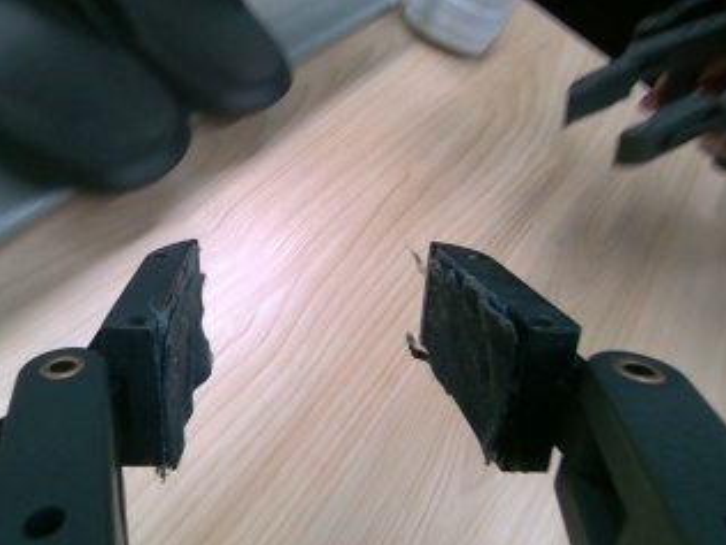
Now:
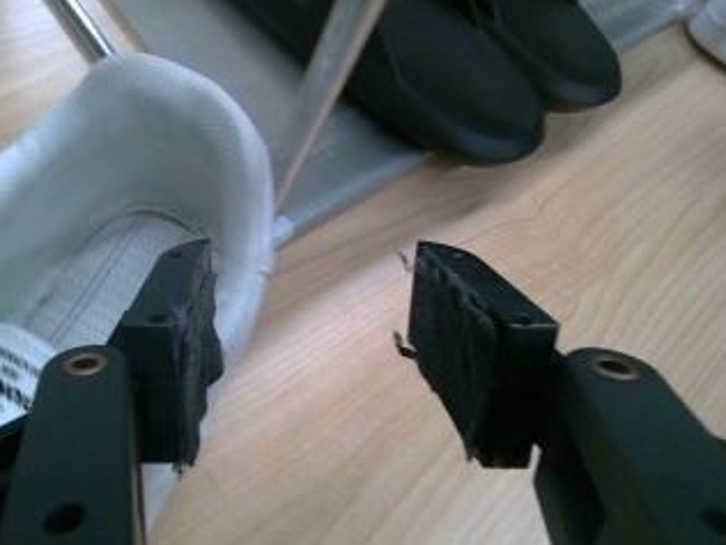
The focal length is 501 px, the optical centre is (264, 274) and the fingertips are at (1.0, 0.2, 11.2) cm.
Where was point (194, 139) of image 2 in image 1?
out of view
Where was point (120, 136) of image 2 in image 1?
out of view
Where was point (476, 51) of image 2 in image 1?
[112, 75]
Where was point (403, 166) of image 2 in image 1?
[43, 208]
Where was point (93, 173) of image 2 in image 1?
out of view
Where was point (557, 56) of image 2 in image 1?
[223, 68]
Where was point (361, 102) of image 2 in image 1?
out of view
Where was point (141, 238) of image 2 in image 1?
out of view
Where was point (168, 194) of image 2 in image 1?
out of view
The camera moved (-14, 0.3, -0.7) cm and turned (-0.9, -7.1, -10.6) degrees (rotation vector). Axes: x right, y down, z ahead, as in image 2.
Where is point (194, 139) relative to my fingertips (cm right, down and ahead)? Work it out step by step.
Same point in image 1: out of view, so can't triangulate
Estimated depth ≈ 15.5 cm
Right of the camera = (x − centre x) × depth / focal length = (194 − 264) × 15.5 / 501 = -2.2 cm
Down from the camera = (y − centre y) × depth / focal length = (139 − 274) × 15.5 / 501 = -4.2 cm
Offset = (right, down, depth) − fingertips = (-2.2, -4.2, 15.5) − (1.0, 0.2, 11.2) = (-3.2, -4.4, 4.3) cm
Between the fingers? no
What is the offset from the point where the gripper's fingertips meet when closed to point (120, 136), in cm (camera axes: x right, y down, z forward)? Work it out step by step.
Same point in image 1: out of view, so can't triangulate
Estimated depth ≈ 16.2 cm
Right of the camera = (x − centre x) × depth / focal length = (120 − 264) × 16.2 / 501 = -4.7 cm
Down from the camera = (y − centre y) × depth / focal length = (136 − 274) × 16.2 / 501 = -4.5 cm
Offset = (right, down, depth) − fingertips = (-4.7, -4.5, 16.2) − (1.0, 0.2, 11.2) = (-5.7, -4.7, 5.0) cm
Between the fingers? no
